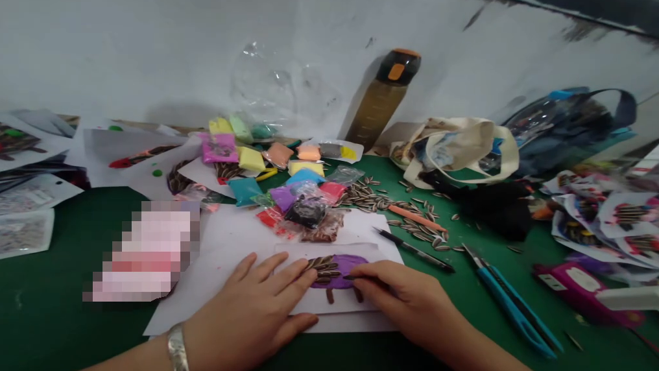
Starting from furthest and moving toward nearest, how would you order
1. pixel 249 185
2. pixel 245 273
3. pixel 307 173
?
pixel 307 173, pixel 249 185, pixel 245 273

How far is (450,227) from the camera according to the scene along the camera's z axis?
38.3 centimetres

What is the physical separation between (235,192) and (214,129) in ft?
0.62

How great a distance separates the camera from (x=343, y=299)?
22.2cm

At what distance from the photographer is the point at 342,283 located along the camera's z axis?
23.6 centimetres

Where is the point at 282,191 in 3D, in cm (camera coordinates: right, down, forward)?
(-7.5, 1.2, 31.3)

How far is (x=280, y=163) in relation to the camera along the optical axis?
386 millimetres

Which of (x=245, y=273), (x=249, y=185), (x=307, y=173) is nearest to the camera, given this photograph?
(x=245, y=273)

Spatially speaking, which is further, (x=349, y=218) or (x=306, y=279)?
(x=349, y=218)

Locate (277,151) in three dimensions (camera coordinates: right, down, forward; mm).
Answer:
(-103, -86, 395)

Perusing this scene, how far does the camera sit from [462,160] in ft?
1.69

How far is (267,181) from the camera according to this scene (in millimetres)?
381

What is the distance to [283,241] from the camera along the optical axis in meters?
0.27

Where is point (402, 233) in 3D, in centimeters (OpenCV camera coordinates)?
(12.1, 10.7, 34.1)

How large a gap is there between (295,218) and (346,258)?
103mm

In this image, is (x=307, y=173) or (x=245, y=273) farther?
(x=307, y=173)

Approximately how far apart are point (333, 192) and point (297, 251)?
0.15 metres

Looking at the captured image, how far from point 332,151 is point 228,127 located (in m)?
0.22

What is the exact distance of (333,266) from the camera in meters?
0.25

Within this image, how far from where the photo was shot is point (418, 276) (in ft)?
0.63

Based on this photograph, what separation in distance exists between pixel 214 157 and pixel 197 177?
0.06 metres

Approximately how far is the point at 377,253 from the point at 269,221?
170mm
